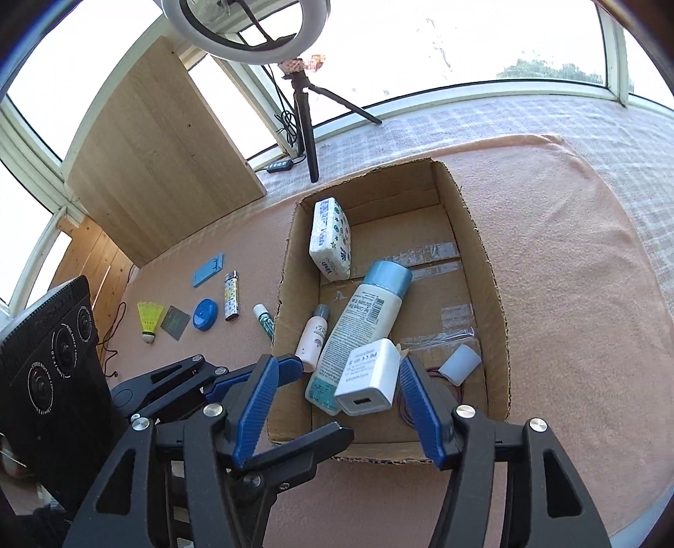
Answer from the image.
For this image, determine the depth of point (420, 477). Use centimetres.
I'd estimate 16.5 cm.
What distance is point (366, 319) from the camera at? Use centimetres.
Estimated at 21.5 cm.
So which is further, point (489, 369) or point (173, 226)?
Point (173, 226) is further away.
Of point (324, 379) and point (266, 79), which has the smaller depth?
Point (324, 379), it seems.
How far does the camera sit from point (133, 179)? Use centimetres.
42.2 cm from the camera.
